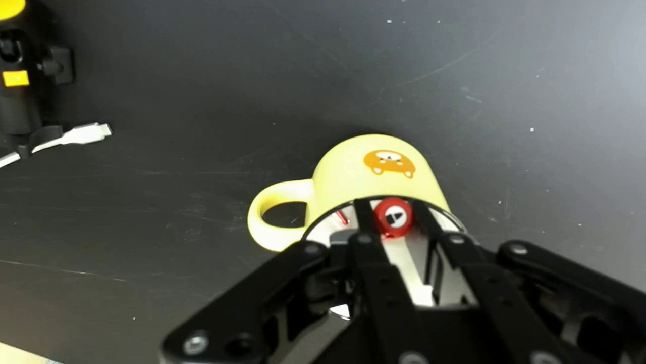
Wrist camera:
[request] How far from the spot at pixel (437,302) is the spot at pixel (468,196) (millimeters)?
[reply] Best guess: 164 millimeters.
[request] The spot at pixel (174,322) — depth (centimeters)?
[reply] About 37 centimeters from the camera.
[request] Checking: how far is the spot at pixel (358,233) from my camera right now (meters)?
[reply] Its depth is about 0.13 meters.
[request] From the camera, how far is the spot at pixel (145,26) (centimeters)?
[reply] Estimated at 22 centimeters.
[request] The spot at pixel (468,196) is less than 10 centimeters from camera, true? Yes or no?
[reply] no
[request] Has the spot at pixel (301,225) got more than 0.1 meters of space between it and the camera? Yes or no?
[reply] yes
